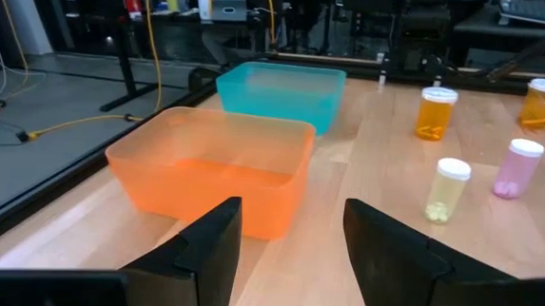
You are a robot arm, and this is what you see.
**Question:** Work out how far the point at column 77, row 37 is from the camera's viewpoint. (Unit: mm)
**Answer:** 4216

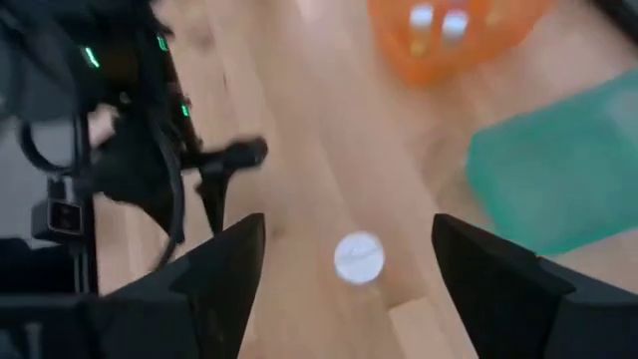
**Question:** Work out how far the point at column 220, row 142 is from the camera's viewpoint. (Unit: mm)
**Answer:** 453

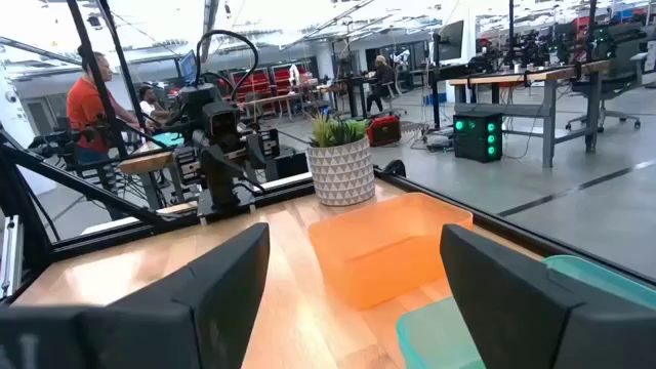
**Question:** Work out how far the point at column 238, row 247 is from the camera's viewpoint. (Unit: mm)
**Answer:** 87

